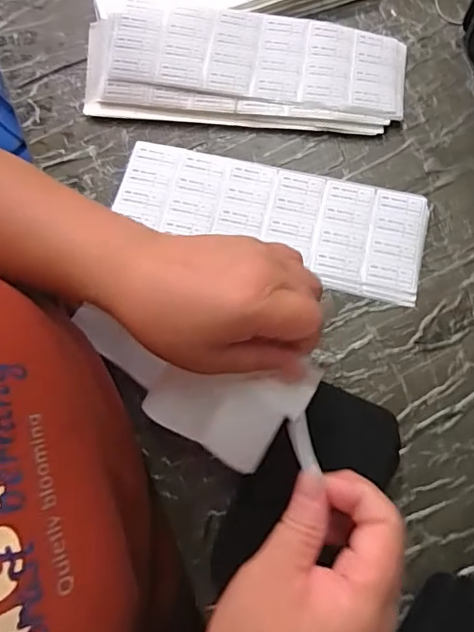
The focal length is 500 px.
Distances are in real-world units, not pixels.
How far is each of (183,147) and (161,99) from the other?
4.6cm

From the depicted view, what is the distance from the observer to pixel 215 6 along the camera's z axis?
40.4 cm

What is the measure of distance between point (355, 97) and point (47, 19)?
1.010 feet

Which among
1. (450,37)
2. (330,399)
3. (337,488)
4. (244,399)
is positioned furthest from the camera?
(450,37)

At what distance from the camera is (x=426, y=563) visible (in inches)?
14.75

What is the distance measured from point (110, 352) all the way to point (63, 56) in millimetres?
276

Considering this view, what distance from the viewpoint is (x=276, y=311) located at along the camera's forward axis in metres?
0.27

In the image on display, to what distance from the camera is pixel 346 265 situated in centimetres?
39.9

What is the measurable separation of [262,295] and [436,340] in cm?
18.6

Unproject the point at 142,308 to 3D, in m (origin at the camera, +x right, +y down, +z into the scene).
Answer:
(-0.049, -0.010, 0.287)

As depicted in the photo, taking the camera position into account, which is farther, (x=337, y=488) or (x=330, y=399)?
(x=330, y=399)

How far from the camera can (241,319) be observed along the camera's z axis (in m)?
0.27

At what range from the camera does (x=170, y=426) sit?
345mm

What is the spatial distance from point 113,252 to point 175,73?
20.4cm

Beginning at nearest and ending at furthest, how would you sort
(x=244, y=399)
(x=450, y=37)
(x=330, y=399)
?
(x=244, y=399), (x=330, y=399), (x=450, y=37)

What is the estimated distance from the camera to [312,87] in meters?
0.40

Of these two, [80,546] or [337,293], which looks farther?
[337,293]

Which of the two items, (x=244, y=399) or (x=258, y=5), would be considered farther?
(x=258, y=5)

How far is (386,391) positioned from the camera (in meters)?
0.39

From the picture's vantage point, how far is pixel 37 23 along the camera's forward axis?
1.473 ft

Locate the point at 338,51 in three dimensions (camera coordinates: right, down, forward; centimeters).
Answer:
(9.1, -23.8, 39.7)

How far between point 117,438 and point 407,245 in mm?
250

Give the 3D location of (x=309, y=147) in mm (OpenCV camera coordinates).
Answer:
(65, -151, 412)
